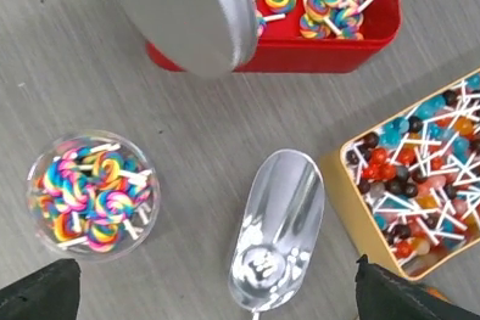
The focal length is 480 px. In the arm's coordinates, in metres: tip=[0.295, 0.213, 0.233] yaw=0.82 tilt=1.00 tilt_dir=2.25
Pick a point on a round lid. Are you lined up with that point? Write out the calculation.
Round lid: at (189, 5)
Spot straight below the gripper: (159, 273)
Gap right in the picture ~ -0.007 m, after correcting for the viewing angle (in raw pixels, the point is right of the landing spot)
Gap up in the picture ~ 0.097 m
Picture right, in the arm's axes = (cos(yaw), sin(yaw)) = (cos(0.82), sin(0.82)) = (0.682, 0.731)
Picture up, in the arm's axes = (-sin(yaw), cos(yaw)) = (-0.731, 0.682)
Move = gap right * picture right + gap up * picture up = -0.007 * (0.682, 0.731) + 0.097 * (-0.731, 0.682) = (-0.076, 0.061) m
New position = tip + move = (0.295, 0.213) + (-0.076, 0.061) = (0.219, 0.274) m
Distance to move = sqrt((-0.076)**2 + 0.061**2) = 0.097 m
Lined up (within 0.02 m)? 0.097 >= 0.02, so no
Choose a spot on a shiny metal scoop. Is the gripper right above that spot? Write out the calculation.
Shiny metal scoop: at (284, 212)
Spot straight below the gripper: (159, 273)
Gap right in the picture ~ 0.080 m
Gap up in the picture ~ 0.043 m
Picture right, in the arm's axes = (cos(yaw), sin(yaw)) = (cos(0.82), sin(0.82)) = (0.682, 0.731)
Picture up, in the arm's axes = (-sin(yaw), cos(yaw)) = (-0.731, 0.682)
Move = gap right * picture right + gap up * picture up = 0.080 * (0.682, 0.731) + 0.043 * (-0.731, 0.682) = (0.023, 0.088) m
New position = tip + move = (0.295, 0.213) + (0.023, 0.088) = (0.318, 0.301) m
Distance to move = sqrt(0.023**2 + 0.088**2) = 0.091 m
Lined up (within 0.02 m)? 0.091 >= 0.02, so no
